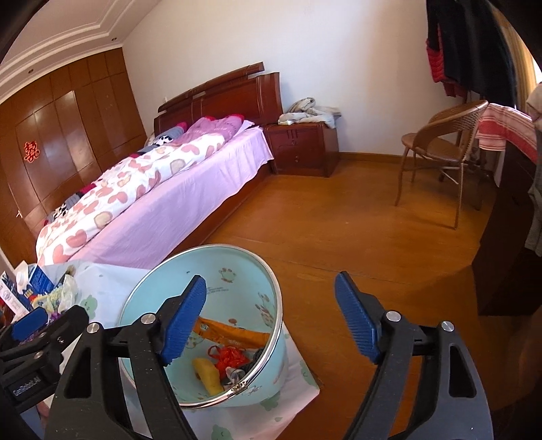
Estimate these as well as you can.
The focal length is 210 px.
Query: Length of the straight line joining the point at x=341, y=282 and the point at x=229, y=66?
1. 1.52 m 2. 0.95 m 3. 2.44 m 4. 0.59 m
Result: 3
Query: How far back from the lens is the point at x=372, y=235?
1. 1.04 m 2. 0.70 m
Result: 1
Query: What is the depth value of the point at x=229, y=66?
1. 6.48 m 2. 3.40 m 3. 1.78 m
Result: 3
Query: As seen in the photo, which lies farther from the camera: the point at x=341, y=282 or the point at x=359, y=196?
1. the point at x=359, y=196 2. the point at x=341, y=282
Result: 1
